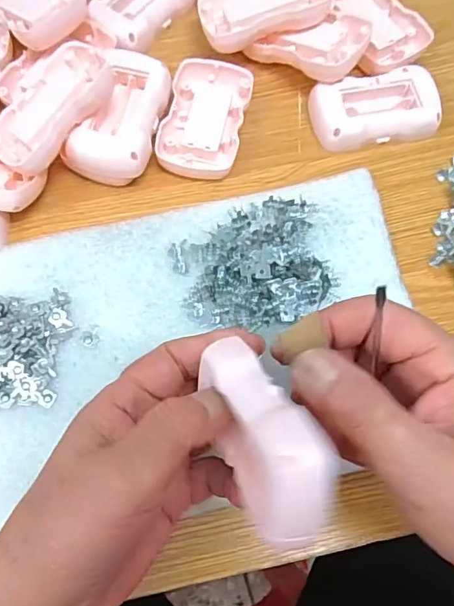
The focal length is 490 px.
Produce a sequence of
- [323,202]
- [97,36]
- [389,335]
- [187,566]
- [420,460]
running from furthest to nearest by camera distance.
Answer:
[97,36]
[323,202]
[187,566]
[389,335]
[420,460]

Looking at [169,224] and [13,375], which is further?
[169,224]

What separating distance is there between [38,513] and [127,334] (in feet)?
0.447

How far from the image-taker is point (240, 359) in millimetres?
206

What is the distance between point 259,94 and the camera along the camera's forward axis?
1.267 ft

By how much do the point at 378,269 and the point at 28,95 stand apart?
252 mm

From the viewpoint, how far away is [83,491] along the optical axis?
0.567 feet

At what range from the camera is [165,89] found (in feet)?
1.149

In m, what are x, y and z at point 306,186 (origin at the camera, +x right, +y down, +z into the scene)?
(0.052, -0.076, 0.346)

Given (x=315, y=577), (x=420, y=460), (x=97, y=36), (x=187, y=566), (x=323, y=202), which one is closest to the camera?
(x=420, y=460)

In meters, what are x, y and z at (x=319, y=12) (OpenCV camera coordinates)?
(0.062, -0.196, 0.370)

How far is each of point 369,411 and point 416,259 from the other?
18.8 centimetres

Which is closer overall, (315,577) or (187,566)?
(187,566)

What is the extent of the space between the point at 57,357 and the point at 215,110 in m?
0.205

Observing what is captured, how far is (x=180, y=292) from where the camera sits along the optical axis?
311 mm

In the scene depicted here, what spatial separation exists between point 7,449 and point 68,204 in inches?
6.61

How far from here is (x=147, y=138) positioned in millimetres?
332

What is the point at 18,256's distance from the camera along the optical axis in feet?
1.026

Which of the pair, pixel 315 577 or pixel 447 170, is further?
pixel 315 577

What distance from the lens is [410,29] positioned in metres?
0.401

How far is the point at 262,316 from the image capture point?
11.78 inches

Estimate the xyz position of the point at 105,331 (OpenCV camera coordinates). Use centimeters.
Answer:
(-7.4, 1.8, 29.7)

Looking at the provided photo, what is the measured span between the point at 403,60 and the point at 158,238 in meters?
0.232
